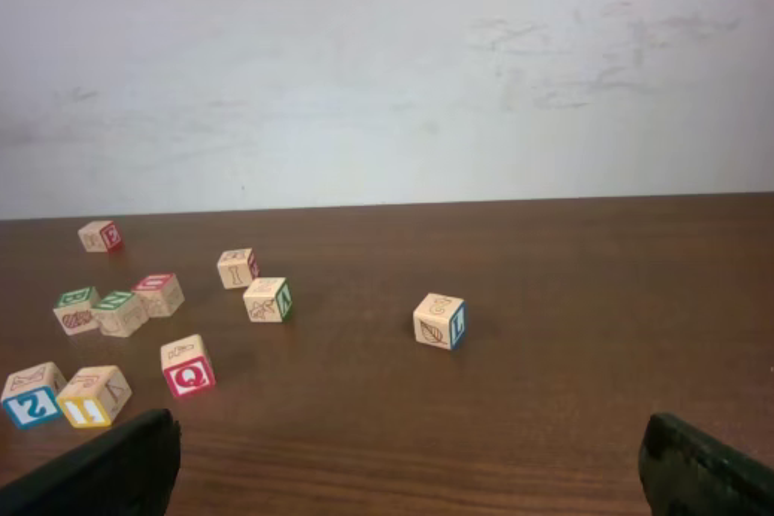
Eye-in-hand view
Does the blue-edged block near (x=32, y=407) sit on the left-hand side of the gripper in this picture? Write 1 for yes and 0 for no. 1
Forward gap along the gripper's axis between gripper tips and the blue-edged block near (x=32, y=407)? Report lengths in centimetres. Tell me briefly. Approximately 19.5 centimetres.
